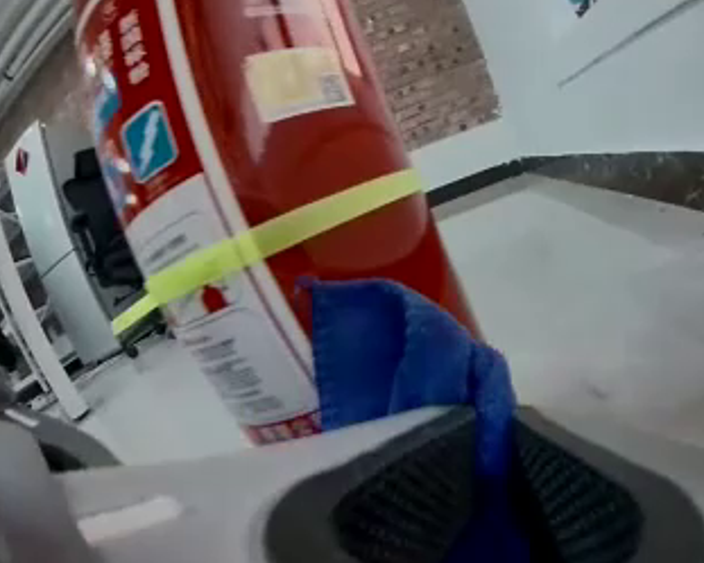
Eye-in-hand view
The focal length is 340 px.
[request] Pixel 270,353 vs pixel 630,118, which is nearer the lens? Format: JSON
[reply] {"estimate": "pixel 270,353"}
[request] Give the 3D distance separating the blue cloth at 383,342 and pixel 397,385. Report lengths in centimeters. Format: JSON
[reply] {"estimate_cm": 1.5}
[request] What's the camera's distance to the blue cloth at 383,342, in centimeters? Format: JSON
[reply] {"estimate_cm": 11.7}
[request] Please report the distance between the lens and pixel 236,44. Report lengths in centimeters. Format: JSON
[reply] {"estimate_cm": 9.8}
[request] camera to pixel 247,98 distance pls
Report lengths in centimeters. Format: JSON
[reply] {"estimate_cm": 10.1}
